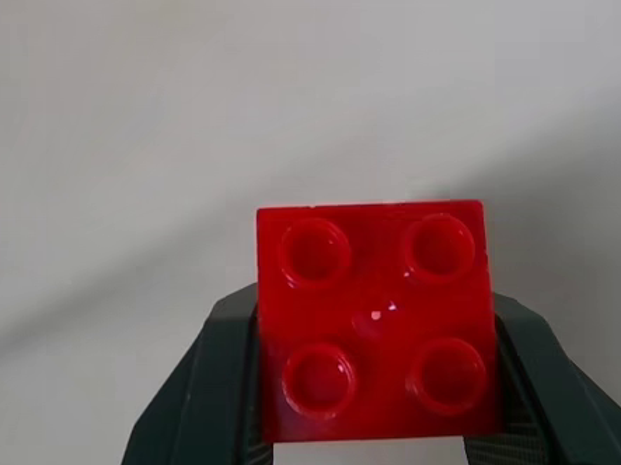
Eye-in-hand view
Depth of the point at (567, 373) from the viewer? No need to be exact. Depth: 7cm.
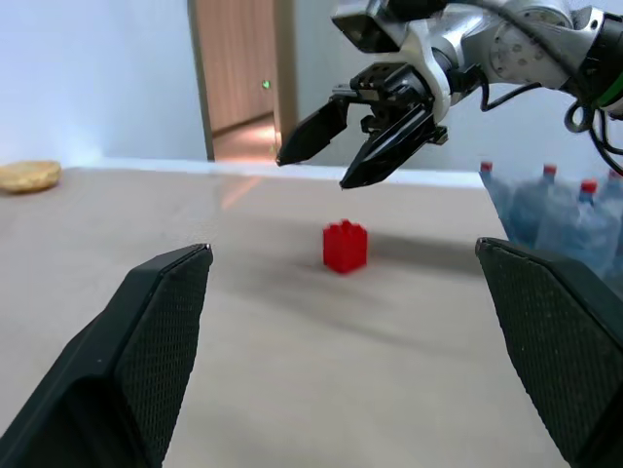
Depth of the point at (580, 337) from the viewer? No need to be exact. Depth: 6cm.
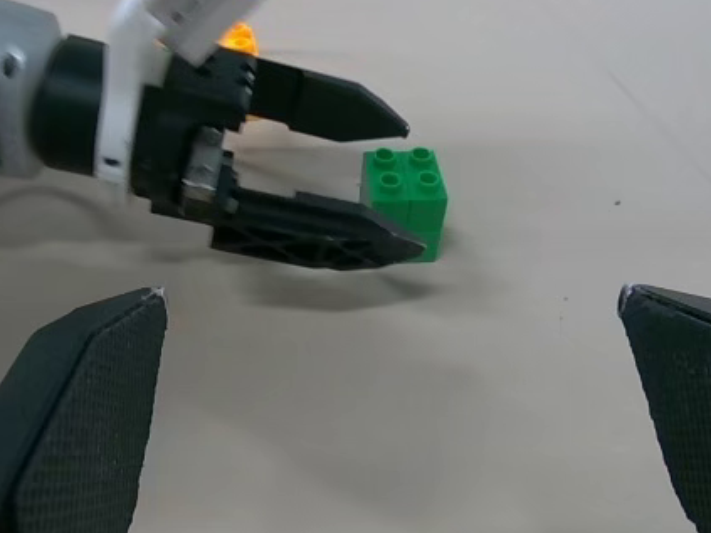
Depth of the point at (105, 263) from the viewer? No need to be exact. Depth: 26cm.
